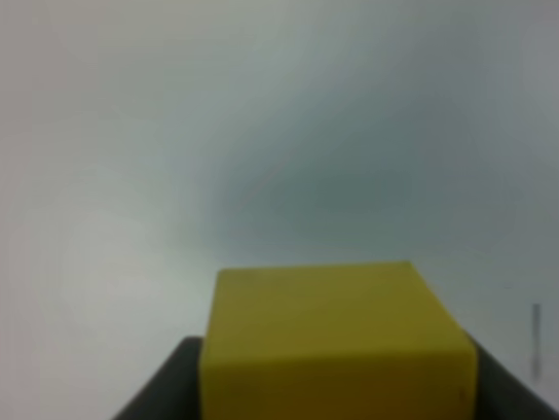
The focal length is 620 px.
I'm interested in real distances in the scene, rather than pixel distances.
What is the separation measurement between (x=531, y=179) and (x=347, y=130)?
71mm

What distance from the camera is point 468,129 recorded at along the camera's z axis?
22.9cm

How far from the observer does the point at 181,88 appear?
0.227 m

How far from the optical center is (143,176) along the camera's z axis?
0.230 metres

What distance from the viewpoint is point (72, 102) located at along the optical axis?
8.94 inches

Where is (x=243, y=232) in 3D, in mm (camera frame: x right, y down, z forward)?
(-14, 8, 233)

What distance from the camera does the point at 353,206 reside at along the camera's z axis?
0.232 m

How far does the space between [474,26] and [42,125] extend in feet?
0.521

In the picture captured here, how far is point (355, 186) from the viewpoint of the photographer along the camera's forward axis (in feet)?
0.759

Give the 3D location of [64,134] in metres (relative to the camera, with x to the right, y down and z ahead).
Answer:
(-0.077, -0.027, 0.228)

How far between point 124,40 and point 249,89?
0.047 m

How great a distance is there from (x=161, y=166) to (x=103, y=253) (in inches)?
1.53

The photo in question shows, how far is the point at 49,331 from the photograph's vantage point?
9.32 inches

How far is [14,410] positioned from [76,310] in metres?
0.045

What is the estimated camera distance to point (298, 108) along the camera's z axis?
0.748ft

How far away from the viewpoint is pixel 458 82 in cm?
22.7

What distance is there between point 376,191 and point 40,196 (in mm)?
123

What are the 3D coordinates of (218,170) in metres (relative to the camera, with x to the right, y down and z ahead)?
(-0.022, -0.015, 0.230)
